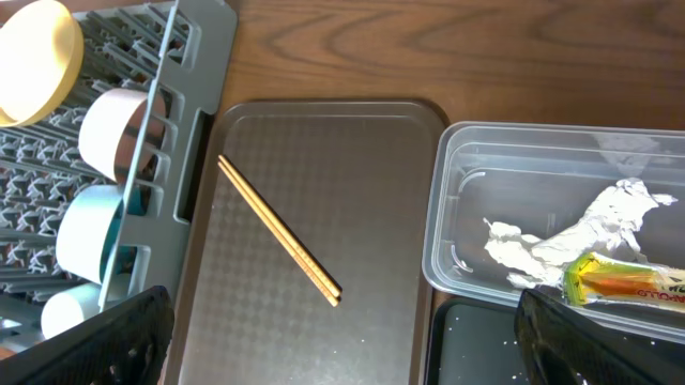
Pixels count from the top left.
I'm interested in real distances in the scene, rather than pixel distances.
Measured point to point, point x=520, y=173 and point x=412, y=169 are 11 cm apart.
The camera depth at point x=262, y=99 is 46 cm.
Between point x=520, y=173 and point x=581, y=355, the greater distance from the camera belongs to point x=520, y=173.
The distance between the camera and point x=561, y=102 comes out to 35 cm.
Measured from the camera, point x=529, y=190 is 34 cm away.
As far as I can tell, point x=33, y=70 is 41 cm from the camera.
